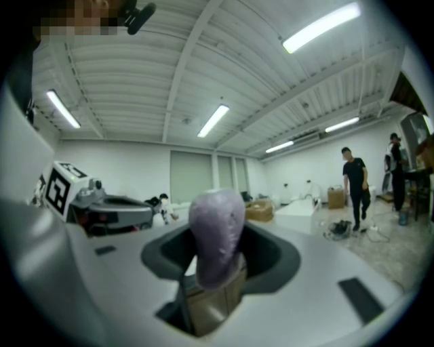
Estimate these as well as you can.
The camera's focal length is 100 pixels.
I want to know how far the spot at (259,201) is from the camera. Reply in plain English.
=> The depth at the spot at (259,201) is 3.29 m.
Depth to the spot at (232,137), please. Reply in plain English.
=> As far as I can tell, the spot at (232,137) is 3.12 m from the camera.
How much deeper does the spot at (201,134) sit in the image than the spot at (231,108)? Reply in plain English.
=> The additional distance from the camera to the spot at (201,134), beyond the spot at (231,108), is 0.39 m.
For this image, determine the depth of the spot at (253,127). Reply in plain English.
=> The spot at (253,127) has a depth from the camera of 2.92 m.
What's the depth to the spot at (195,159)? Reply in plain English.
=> In camera coordinates, the spot at (195,159) has a depth of 3.79 m.
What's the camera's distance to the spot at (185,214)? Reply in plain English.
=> The spot at (185,214) is at a depth of 2.64 m.
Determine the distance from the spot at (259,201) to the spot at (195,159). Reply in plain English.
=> The distance separating the spot at (259,201) and the spot at (195,159) is roughly 2.77 m.
